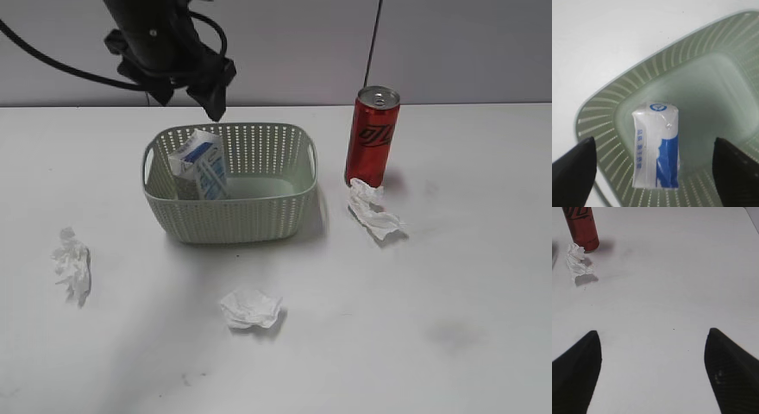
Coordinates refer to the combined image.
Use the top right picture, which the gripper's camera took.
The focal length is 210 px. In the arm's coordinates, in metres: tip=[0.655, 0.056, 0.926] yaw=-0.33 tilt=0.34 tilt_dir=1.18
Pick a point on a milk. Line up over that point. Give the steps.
Milk: at (655, 146)
Spot straight below the gripper: (652, 136)
Offset right in the image ≈ 0.003 m
Offset up in the image ≈ -0.008 m
Image right, in the arm's axes = (cos(yaw), sin(yaw)) = (cos(-0.33), sin(-0.33)) = (0.946, -0.324)
Image up, in the arm's axes = (-sin(yaw), cos(yaw)) = (0.324, 0.946)
Move = offset right · image right + offset up · image up = 0.003 · (0.946, -0.324) + (-0.008) · (0.324, 0.946) = (0.000, -0.009) m
Goal = tip + move = (0.655, 0.056) + (0.000, -0.009) = (0.655, 0.047) m
Length of the move = √(0.000² + (-0.009)²) = 0.009 m
Lined up already (within 0.02 m)? 0.009 < 0.02, so yes
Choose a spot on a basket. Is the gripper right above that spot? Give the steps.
Basket: at (719, 52)
Spot straight below the gripper: (652, 136)
Offset right in the image ≈ 0.084 m
Offset up in the image ≈ 0.087 m
Image right, in the arm's axes = (cos(yaw), sin(yaw)) = (cos(-0.33), sin(-0.33)) = (0.946, -0.324)
Image up, in the arm's axes = (-sin(yaw), cos(yaw)) = (0.324, 0.946)
Move = offset right · image right + offset up · image up = 0.084 · (0.946, -0.324) + 0.087 · (0.324, 0.946) = (0.108, 0.055) m
Goal = tip + move = (0.655, 0.056) + (0.108, 0.055) = (0.763, 0.111) m
Length of the move = √(0.108² + 0.055²) = 0.121 m
Lined up (within 0.02 m)? 0.121 ≥ 0.02, so no
